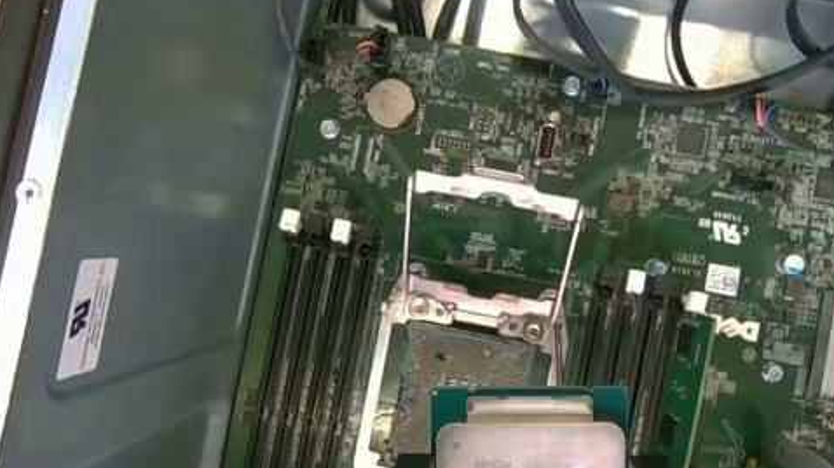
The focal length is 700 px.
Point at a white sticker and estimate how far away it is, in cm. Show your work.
Position in the image: (82, 336)
Edges: (75, 374), (98, 259)
Apparent size = √((98 - 75)² + (374 - 259)²) = 117 px
Real size ≈ 3.0 cm
Depth = focal length × real size / apparent size = 700 × 3.0 / 117 = 17.9 cm
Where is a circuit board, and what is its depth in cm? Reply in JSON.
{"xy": [765, 229], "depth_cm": 27.9}
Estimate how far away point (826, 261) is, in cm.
27.7
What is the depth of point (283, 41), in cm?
25.6
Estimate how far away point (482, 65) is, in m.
0.285
